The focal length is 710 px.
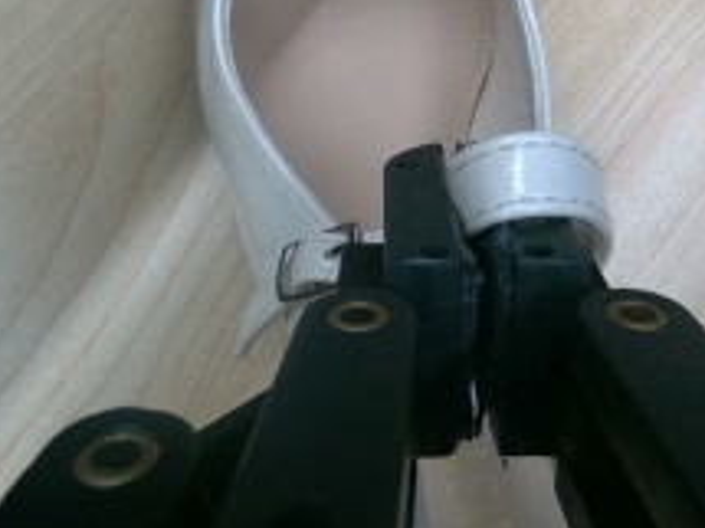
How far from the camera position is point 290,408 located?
67 millimetres

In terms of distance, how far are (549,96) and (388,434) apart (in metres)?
0.133

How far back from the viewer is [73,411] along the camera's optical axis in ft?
0.626

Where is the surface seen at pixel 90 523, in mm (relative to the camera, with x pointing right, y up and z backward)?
(-20, -20, -57)

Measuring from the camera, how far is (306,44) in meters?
0.186

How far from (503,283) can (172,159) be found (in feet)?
0.402

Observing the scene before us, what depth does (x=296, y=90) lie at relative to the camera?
18.7 centimetres

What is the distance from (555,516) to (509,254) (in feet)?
0.409

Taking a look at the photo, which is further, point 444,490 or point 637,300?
point 444,490

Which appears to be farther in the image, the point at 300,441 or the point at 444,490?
the point at 444,490

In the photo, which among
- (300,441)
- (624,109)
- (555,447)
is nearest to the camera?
(300,441)

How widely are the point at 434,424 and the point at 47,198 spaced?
0.455ft

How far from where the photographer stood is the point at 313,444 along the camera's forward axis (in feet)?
0.206

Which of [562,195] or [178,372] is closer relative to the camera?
[562,195]

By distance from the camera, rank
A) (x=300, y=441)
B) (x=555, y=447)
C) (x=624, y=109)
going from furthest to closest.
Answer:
(x=624, y=109)
(x=555, y=447)
(x=300, y=441)

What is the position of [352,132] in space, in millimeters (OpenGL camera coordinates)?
(0, 35, -187)

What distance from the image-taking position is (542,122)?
0.172 metres

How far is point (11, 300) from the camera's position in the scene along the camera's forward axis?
0.624 feet

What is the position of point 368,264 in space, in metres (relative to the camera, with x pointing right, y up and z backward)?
(0.003, 0.000, -0.102)

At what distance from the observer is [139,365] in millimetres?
190

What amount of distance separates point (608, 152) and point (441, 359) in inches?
4.69

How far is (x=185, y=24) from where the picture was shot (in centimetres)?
18.7

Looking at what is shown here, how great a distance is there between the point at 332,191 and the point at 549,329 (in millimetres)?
107
